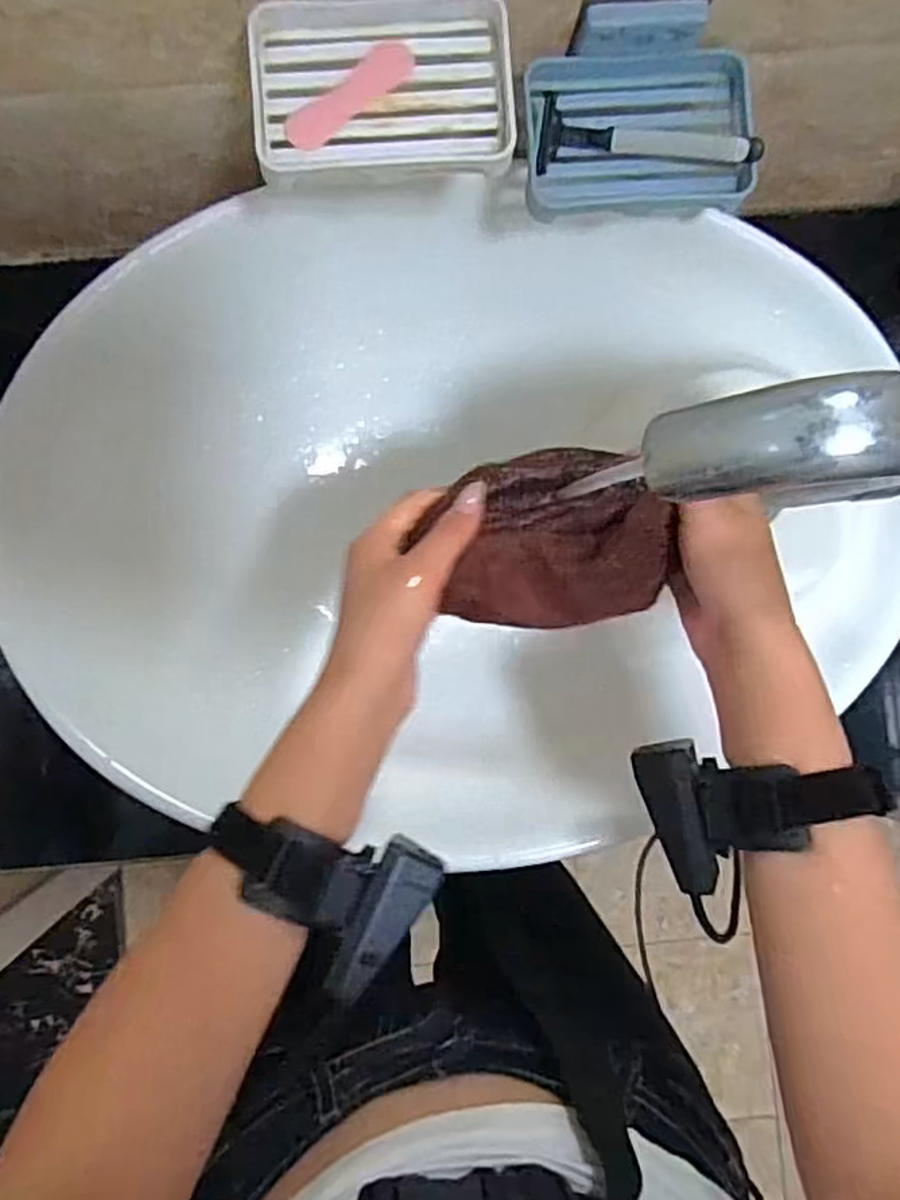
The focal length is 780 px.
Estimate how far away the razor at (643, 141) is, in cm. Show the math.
Edge pixels: (538, 139), (759, 141)
Physical span across the line of sight ≈ 12.1 cm
Span in the image = sqrt((759 - 538)^2 + (141 - 139)^2) = 221 px
Distance from the camera = focal length * physical span / span in the image = 780 * 12.1 / 221 = 42.7 cm
